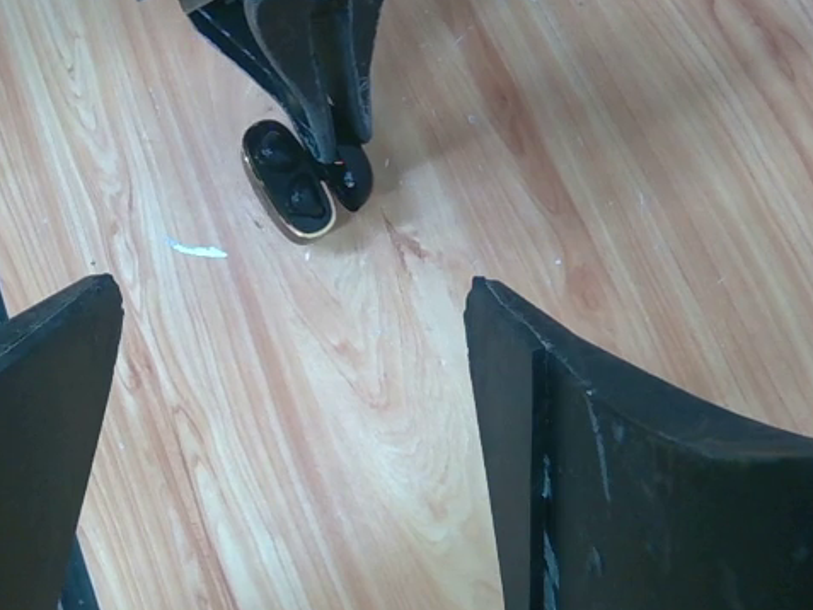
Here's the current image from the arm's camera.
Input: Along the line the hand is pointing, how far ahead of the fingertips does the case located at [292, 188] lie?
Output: It's 11.4 centimeters.
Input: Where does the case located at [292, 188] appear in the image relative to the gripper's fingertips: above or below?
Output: In the image, the case located at [292, 188] is above the gripper's fingertips.
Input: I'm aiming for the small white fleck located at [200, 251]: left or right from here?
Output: Left, I think.
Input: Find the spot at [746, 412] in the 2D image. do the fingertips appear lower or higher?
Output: The fingertips are higher in the 2D image.
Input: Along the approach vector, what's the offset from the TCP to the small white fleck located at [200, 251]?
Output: Roughly 12.4 centimeters ahead of the tips.
